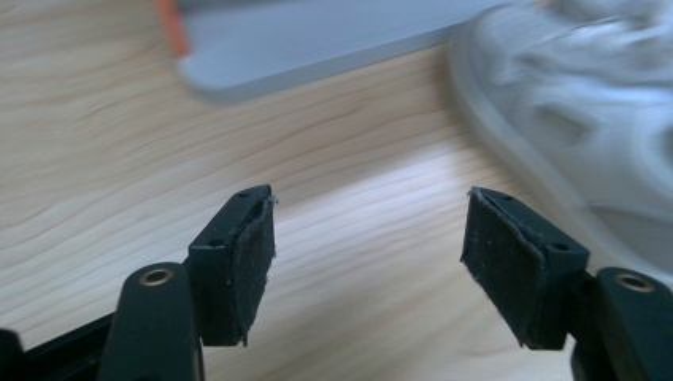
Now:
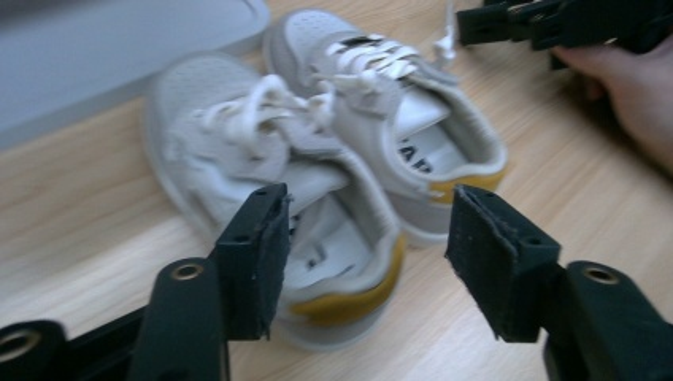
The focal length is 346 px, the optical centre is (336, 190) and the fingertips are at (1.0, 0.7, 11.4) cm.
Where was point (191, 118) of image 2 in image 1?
[544, 41]
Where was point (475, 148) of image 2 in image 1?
out of view
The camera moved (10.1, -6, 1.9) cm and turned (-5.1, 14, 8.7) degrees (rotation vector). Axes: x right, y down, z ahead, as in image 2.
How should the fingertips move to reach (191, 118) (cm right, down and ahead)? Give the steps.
Same point in image 1: (544, 41)
Lens distortion: small
Corrected for the turn = (544, 41) rotated by (5.1, -14, -8.7) degrees = (424, -2)
Disparity in x = 424 - 191 = 233 px
Pixels from centre = 424 - 336 = 88 px
Depth = (focal length * move right - pixels from centre * move ahead) / disparity = (346 * 10.1 - 88 * 1.9) / 233 = (3494.6 - 167.2) / 233 = 3327.4 / 233 = 14.3 cm
Right of the camera = (x - centre x) * depth / focal length = (191 - 336) * 14.3 / 346 = -6.0 cm
Down from the camera = (y - centre y) * depth / focal length = (118 - 190) * 14.3 / 346 = -3.0 cm
Offset = (right, down, depth) - fingertips = (-6.0, -3.0, 14.3) - (1.0, 0.7, 11.4) = (-7.0, -3.7, 2.9) cm
Between the fingers? no
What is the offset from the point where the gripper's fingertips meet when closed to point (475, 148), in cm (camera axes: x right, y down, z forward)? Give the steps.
Same point in image 1: out of view, so can't triangulate
Depth ~ 17.9 cm
Right of the camera = (x - centre x) * depth / focal length = (475 - 336) * 17.9 / 346 = 7.2 cm
Down from the camera = (y - centre y) * depth / focal length = (148 - 190) * 17.9 / 346 = -2.2 cm
Offset = (right, down, depth) - fingertips = (7.2, -2.2, 17.9) - (1.0, 0.7, 11.4) = (6.2, -2.9, 6.5) cm
Between the fingers? no
